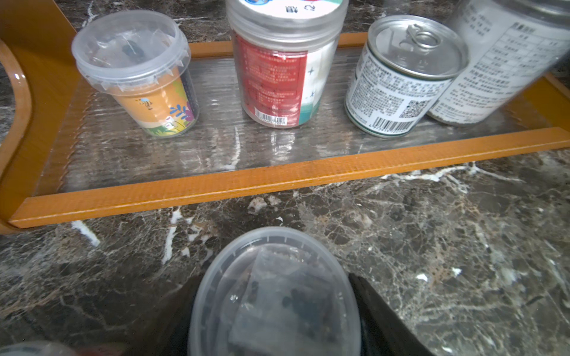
**Question:** Before the grasp: does the tin can at (x=400, y=76) fit within a 4 in grip aperture?
**Answer:** yep

**Question:** What is the direct line distance between the red-labelled jar at (x=278, y=68) and the tin can at (x=400, y=76)?
**Answer:** about 3.5 in

**Question:** Guess how far the tin can at (x=400, y=76) is from the lens.
**Answer:** about 5.7 in

